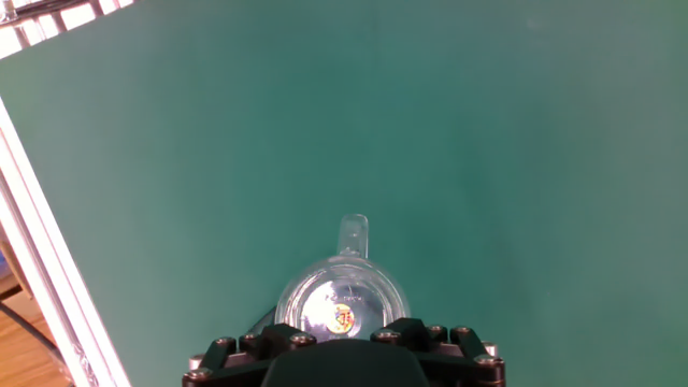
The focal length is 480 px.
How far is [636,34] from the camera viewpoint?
455 millimetres

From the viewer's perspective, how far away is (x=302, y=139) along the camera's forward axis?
0.480 metres

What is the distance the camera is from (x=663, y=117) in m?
0.465

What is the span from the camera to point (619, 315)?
0.496 meters

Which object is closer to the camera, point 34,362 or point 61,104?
point 61,104

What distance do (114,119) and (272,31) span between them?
18.0 cm

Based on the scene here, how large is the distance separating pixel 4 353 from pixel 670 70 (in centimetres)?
171.2

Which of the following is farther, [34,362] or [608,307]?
[34,362]

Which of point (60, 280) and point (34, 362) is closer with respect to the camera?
point (60, 280)

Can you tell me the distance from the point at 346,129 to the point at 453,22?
0.465ft

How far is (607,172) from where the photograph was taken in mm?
475

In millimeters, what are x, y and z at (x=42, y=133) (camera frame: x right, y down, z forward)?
(-306, -67, 488)

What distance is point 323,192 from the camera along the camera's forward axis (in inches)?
19.16

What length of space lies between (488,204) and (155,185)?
335mm

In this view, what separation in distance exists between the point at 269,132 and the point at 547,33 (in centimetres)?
28.1

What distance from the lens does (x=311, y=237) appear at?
1.619 feet

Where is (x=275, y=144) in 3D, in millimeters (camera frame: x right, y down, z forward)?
(-72, -55, 481)

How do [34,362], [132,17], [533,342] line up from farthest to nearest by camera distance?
[34,362] > [533,342] > [132,17]

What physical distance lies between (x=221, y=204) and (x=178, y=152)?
0.067 m

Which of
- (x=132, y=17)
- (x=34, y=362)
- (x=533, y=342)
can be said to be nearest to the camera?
(x=132, y=17)

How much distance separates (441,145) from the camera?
0.477 metres

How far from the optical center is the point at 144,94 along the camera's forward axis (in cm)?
47.8

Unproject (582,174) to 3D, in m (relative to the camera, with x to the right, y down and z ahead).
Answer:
(0.228, -0.025, 0.476)
